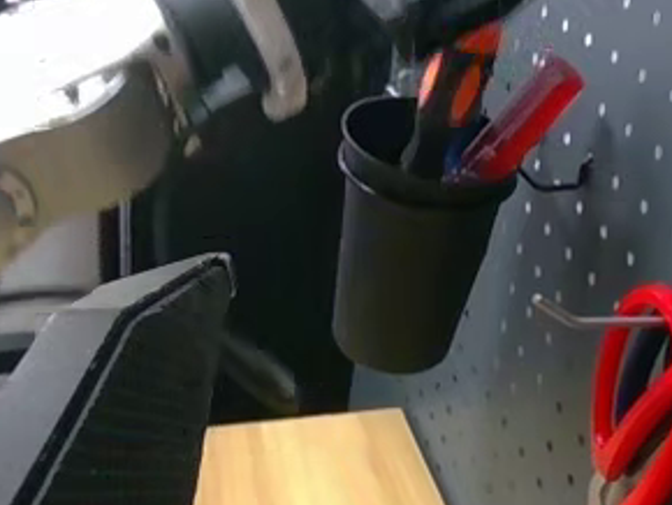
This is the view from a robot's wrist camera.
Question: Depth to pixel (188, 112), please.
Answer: 30.0 cm.

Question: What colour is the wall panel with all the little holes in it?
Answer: Grey

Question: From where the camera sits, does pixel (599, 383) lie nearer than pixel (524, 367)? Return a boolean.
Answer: True

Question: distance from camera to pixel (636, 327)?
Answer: 29.7 cm.

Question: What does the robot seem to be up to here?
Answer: It seems to be putting a hand tool into a hanging holder or taking one out.

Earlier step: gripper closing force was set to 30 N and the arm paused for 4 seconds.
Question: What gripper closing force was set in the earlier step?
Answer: The gripper closing force was set to 30 N.

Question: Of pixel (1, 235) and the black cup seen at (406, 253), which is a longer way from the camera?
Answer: The black cup seen at (406, 253).

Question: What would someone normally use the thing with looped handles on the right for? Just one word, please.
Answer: Cutting

